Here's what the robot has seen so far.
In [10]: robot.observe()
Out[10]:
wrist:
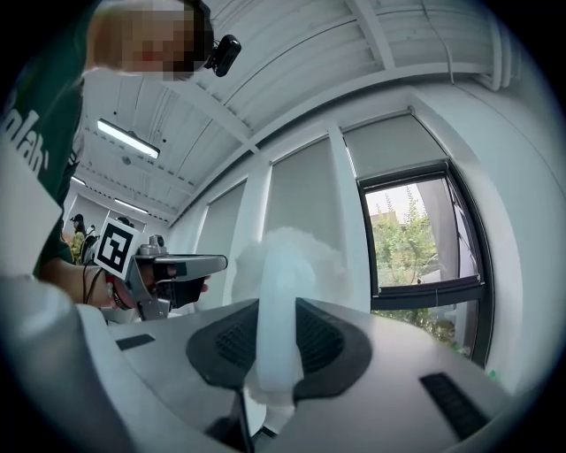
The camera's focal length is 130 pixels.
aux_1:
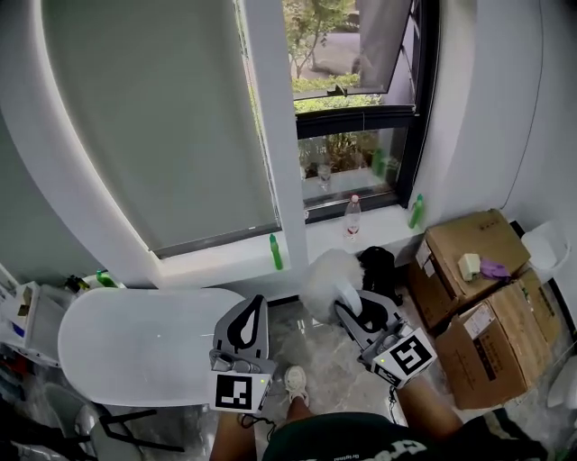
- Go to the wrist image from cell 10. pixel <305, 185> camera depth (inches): 45
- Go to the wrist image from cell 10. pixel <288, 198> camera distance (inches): 48
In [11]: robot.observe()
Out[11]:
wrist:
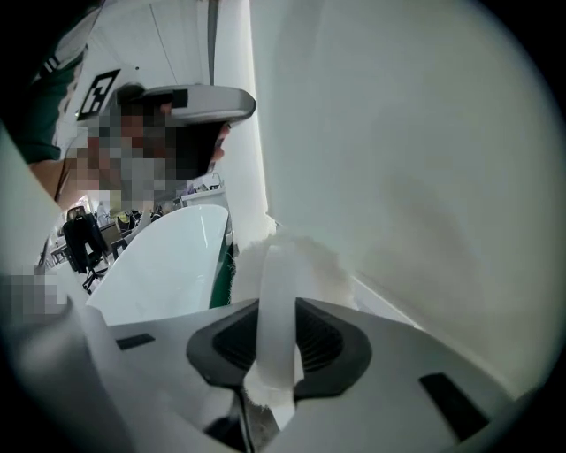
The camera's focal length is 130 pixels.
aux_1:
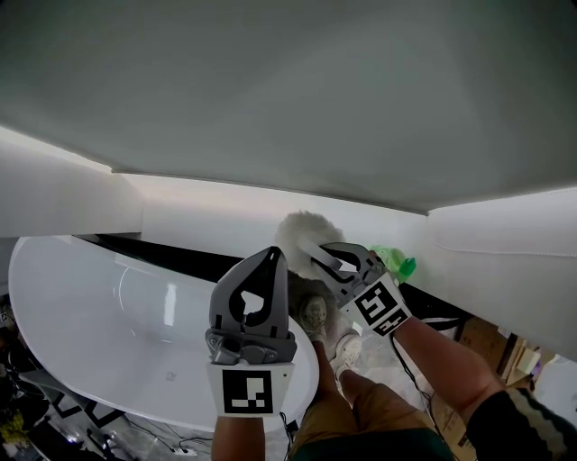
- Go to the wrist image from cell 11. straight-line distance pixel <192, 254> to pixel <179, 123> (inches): 35
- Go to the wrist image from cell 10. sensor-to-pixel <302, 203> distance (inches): 43
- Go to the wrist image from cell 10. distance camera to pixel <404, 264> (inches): 26
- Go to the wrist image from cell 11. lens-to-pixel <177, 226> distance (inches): 31
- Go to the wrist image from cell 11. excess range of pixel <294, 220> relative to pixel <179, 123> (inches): 14
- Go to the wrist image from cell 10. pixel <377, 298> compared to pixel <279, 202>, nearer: pixel <377, 298>
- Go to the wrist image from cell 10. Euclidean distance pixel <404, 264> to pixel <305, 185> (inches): 38
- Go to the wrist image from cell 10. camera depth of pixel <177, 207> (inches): 134
